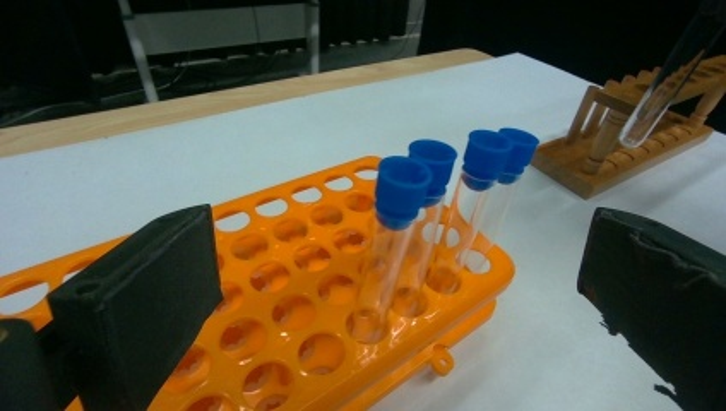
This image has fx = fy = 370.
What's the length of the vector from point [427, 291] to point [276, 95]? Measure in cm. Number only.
37.4
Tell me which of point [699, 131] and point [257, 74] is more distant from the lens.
point [257, 74]
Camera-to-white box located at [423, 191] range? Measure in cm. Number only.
White box not found.
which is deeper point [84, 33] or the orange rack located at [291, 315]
point [84, 33]
